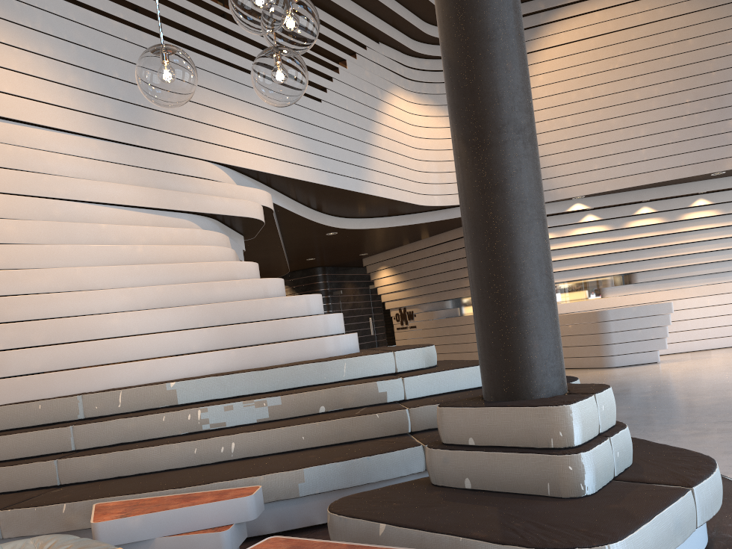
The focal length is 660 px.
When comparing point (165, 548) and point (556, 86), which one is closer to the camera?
point (165, 548)

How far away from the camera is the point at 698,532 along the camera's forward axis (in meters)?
2.63

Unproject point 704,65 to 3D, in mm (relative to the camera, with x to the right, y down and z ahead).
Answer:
(4903, -3004, 10004)

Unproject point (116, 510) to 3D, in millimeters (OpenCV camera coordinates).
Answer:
(-1238, 1165, 3139)

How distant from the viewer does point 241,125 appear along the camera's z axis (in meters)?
6.93

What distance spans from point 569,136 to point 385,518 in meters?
9.11

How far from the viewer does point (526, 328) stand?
284 cm

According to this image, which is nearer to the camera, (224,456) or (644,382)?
(224,456)

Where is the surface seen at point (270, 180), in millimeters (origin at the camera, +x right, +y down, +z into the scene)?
(-1084, -1052, 7549)

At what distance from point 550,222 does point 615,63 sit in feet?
8.20

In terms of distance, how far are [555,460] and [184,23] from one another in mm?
5566

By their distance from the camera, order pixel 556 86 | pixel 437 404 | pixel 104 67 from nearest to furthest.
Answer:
pixel 437 404
pixel 104 67
pixel 556 86

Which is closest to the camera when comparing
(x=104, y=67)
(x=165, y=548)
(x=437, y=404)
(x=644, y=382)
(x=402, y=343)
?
(x=165, y=548)

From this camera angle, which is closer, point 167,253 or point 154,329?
point 154,329

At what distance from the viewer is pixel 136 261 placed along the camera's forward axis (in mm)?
5144

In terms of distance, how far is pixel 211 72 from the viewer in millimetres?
6677

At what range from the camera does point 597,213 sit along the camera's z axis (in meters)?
10.9

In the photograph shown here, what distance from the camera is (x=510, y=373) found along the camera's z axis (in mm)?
2849

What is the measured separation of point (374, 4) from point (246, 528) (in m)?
7.67

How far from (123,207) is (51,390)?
1727 millimetres

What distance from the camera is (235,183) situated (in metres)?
6.84

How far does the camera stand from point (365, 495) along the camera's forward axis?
9.52 ft

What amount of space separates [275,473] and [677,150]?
8730mm
